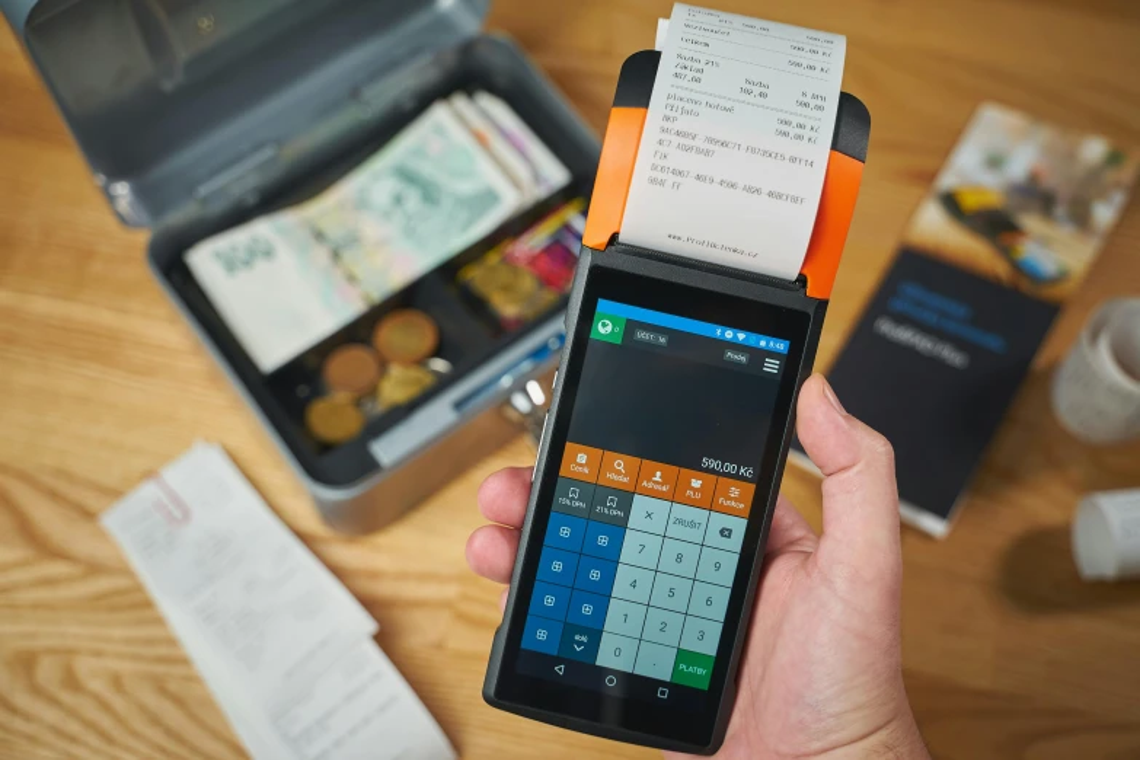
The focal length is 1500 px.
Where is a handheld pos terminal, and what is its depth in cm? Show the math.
Position in the image: (658, 463)
Edges: (600, 731), (839, 96)
Apparent size = sqrt((839 - 600)^2 + (731 - 96)^2) = 678 px
Real size ≈ 20.5 cm
Depth = focal length * real size / apparent size = 1500 * 20.5 / 678 = 45.4 cm
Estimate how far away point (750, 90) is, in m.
0.422
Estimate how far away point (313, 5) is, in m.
0.541
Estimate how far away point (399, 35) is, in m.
0.567
